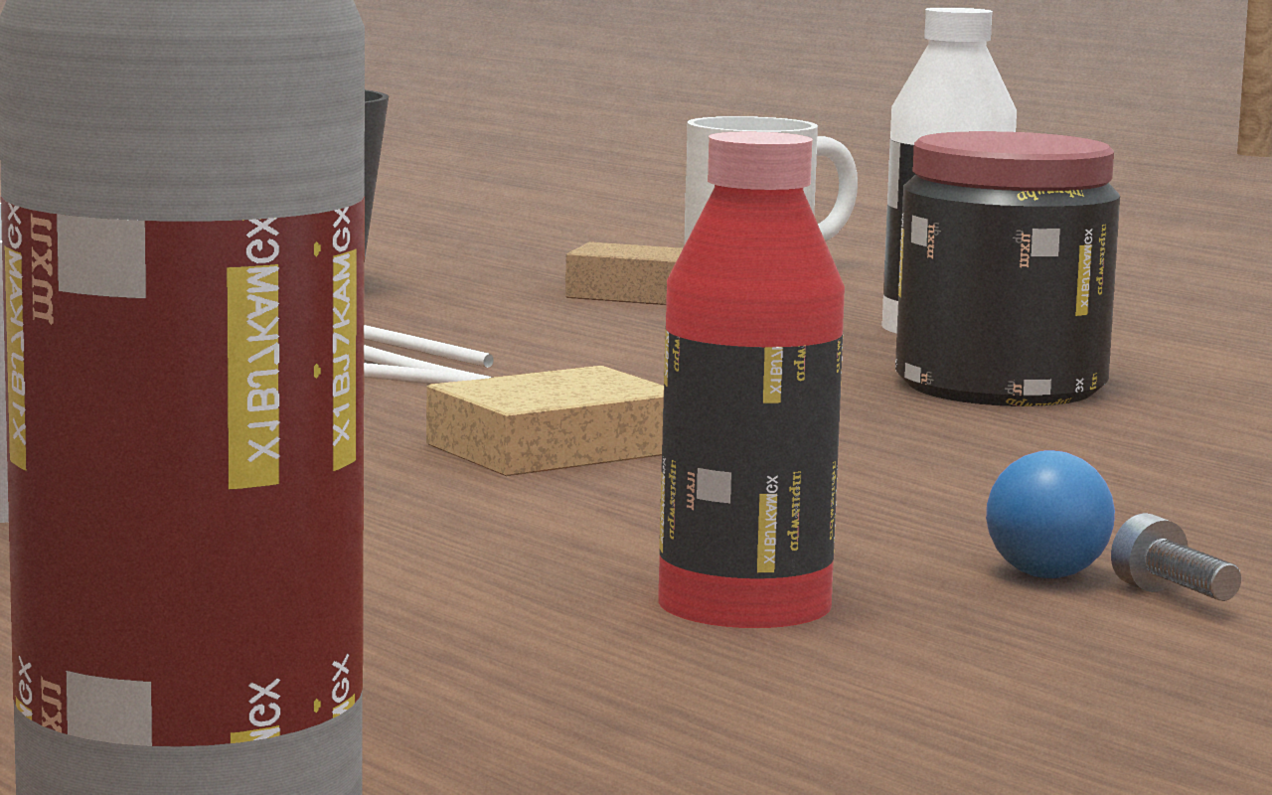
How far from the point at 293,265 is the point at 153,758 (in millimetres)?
107

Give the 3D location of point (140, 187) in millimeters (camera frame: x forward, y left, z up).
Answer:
(540, 98, 42)

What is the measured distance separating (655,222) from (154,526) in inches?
40.61

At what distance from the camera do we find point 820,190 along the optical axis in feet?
5.653

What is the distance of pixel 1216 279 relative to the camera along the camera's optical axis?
1422 millimetres

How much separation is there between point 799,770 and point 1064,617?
0.164 m

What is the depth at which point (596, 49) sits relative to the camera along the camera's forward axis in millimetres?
2696

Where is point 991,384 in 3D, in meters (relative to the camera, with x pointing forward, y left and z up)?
(1.096, -0.143, 0.005)

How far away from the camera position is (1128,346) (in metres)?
1.235

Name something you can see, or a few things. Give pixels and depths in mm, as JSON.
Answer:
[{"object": "bolt", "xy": [1169, 559], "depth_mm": 827}, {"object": "box", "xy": [547, 419], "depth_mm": 970}]

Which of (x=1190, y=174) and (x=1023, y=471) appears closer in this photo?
(x=1023, y=471)

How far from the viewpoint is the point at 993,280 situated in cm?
108.7

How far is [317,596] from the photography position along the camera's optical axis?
0.574 metres

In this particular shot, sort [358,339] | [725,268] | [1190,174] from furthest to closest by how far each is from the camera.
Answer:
1. [1190,174]
2. [725,268]
3. [358,339]

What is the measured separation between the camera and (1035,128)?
2.098m

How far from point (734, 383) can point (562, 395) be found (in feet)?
0.726

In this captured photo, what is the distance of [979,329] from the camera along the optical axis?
43.02 inches

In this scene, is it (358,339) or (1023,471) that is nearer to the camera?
(358,339)
